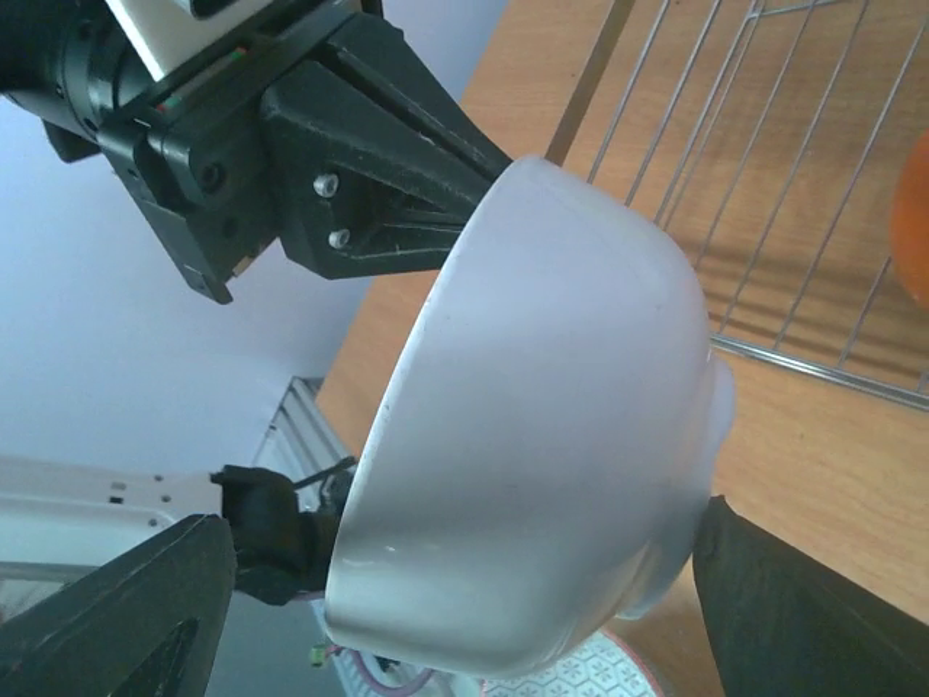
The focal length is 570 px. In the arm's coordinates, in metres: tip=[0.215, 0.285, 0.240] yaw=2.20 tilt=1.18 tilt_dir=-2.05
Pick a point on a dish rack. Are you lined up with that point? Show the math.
Dish rack: at (756, 124)
Going straight down, the gripper lands at: (884, 623)
Gap right in the image ≈ 0.023 m (measured in the arm's xy plane; from this camera angle, the point appears left of the landing spot)
Gap up in the image ≈ 0.271 m
Image right, in the arm's axes = (cos(yaw), sin(yaw)) = (cos(2.20), sin(2.20)) = (-0.589, 0.808)
Image up, in the arm's axes = (-sin(yaw), cos(yaw)) = (-0.808, -0.589)
Move = gap right × image right + gap up × image up = 0.023 × (-0.589, 0.808) + 0.271 × (-0.808, -0.589) = (-0.233, -0.141) m
Goal = tip + move = (0.215, 0.285) + (-0.233, -0.141) = (-0.018, 0.144) m
Distance to move = √((-0.233)² + (-0.141)²) = 0.272 m
Lined up (within 0.02 m)? 0.272 ≥ 0.02, so no
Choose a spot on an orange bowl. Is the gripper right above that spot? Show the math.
Orange bowl: at (910, 196)
Going straight down, the gripper lands at: (884, 623)
Gap right in the image ≈ 0.071 m
Gap up in the image ≈ 0.141 m
Image right, in the arm's axes = (cos(yaw), sin(yaw)) = (cos(2.20), sin(2.20)) = (-0.589, 0.808)
Image up, in the arm's axes = (-sin(yaw), cos(yaw)) = (-0.808, -0.589)
Move = gap right × image right + gap up × image up = 0.071 × (-0.589, 0.808) + 0.141 × (-0.808, -0.589) = (-0.156, -0.026) m
Goal = tip + move = (0.215, 0.285) + (-0.156, -0.026) = (0.059, 0.259) m
Distance to move = √((-0.156)² + (-0.026)²) = 0.158 m
Lined up (within 0.02 m)? 0.158 ≥ 0.02, so no
